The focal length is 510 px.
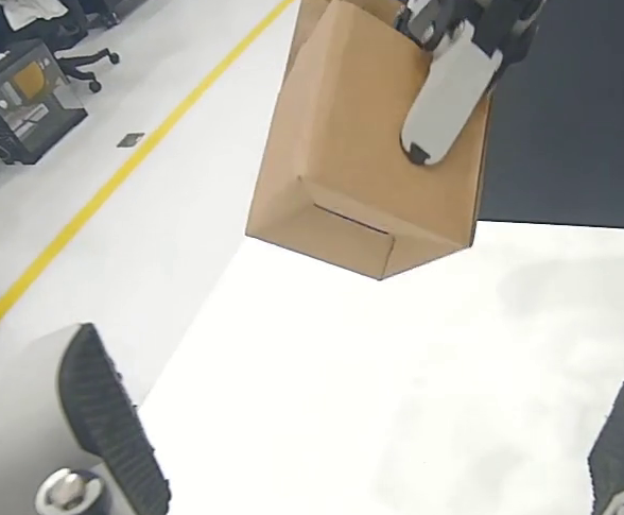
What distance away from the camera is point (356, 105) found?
0.21m

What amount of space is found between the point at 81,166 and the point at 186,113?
57.2cm

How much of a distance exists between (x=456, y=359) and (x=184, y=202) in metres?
1.79

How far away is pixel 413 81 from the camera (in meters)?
0.23

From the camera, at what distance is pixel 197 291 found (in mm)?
1734

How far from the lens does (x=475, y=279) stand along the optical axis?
1.946 ft

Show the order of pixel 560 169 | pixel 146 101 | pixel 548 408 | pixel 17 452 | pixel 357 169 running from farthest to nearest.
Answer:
1. pixel 146 101
2. pixel 560 169
3. pixel 548 408
4. pixel 357 169
5. pixel 17 452

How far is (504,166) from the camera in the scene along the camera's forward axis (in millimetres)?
1208

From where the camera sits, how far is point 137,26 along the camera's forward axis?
13.131 feet

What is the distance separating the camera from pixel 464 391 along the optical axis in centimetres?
49.3

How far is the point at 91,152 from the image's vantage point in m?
2.71

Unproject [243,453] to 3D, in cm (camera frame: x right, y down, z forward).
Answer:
(-7.3, 20.4, 51.4)

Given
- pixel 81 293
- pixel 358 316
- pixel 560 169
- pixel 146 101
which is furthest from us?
pixel 146 101

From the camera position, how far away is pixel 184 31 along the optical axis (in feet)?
12.01

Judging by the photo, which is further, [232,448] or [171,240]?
[171,240]

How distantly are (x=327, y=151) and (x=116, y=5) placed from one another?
14.657 feet

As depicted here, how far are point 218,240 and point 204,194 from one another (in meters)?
0.32

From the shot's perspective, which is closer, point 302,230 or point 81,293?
point 302,230

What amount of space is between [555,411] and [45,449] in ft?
1.54

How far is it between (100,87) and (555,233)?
3.28 m

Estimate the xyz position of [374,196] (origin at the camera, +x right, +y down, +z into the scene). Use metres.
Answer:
(0.025, -0.024, 0.209)

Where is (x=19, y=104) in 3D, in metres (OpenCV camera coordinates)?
(-1.466, -0.758, 2.794)

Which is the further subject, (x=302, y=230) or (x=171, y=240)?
(x=171, y=240)
